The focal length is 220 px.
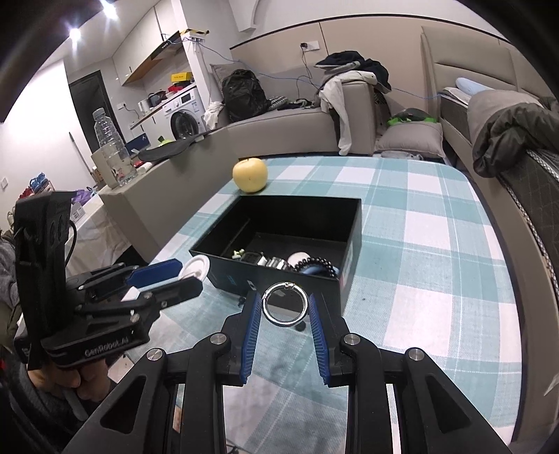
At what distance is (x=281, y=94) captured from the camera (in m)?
1.603

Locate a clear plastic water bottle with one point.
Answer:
(110, 147)

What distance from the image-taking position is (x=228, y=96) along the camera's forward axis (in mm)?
1365

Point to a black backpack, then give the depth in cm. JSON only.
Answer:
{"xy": [243, 91], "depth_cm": 134.0}

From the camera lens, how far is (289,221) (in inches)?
11.67

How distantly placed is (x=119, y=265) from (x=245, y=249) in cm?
18.5

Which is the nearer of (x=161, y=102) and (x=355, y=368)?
(x=355, y=368)

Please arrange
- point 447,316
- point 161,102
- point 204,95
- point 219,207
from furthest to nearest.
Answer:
point 161,102 → point 204,95 → point 219,207 → point 447,316

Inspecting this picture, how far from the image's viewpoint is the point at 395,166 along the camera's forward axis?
421 mm

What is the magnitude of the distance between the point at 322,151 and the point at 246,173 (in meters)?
1.110

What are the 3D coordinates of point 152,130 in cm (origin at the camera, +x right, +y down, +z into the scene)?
(-173.4, -144.4, 210.6)

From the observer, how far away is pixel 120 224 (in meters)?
0.582

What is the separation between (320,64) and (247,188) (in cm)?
130.1

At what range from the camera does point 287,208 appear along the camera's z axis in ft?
0.924

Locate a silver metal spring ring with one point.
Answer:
(285,304)

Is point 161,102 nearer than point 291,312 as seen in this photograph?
No

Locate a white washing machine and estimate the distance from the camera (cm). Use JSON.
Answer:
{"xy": [183, 114], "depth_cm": 170.4}

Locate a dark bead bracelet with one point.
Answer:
[316,261]

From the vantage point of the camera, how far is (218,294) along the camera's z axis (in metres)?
0.267

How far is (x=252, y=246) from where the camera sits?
1.055 ft

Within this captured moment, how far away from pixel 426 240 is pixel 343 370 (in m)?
0.258

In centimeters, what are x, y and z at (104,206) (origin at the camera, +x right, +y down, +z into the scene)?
(-68.1, -13.3, 58.6)
